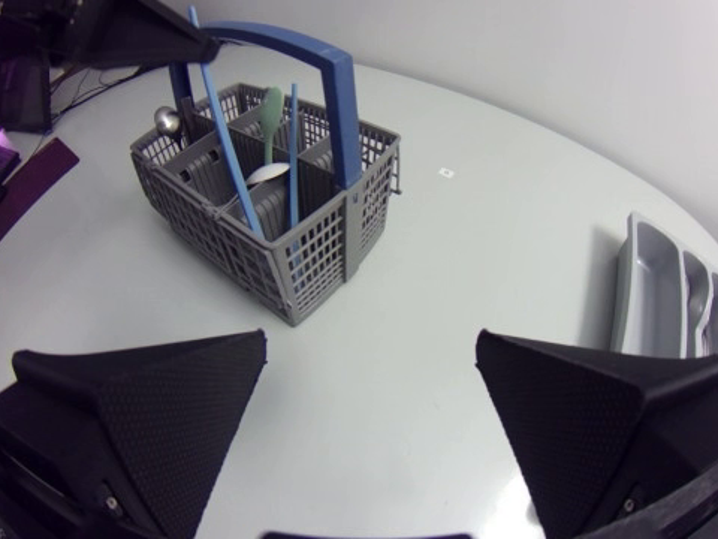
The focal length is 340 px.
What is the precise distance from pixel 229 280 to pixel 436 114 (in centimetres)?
41.6

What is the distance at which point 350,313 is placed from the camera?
30.1cm

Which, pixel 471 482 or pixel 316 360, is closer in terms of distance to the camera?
pixel 471 482

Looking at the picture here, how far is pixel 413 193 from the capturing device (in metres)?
0.394

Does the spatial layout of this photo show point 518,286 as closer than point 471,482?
No

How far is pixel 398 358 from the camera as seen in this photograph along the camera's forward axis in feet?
0.909

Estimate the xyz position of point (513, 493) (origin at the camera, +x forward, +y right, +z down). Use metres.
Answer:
(0.205, 0.118, 0.179)

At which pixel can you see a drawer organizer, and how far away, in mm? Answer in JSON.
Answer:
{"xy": [640, 285], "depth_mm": 317}

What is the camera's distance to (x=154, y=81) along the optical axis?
0.635m

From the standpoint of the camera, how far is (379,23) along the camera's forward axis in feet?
1.827

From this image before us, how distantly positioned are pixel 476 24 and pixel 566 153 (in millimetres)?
281

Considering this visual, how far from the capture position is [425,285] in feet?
1.050

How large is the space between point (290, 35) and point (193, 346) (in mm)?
180

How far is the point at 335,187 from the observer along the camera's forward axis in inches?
8.64

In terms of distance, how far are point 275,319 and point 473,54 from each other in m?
0.567

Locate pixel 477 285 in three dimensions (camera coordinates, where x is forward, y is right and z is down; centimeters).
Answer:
(32.0, 11.6, 1.6)

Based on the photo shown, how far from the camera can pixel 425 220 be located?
1.207ft

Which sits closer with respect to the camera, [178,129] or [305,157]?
[305,157]
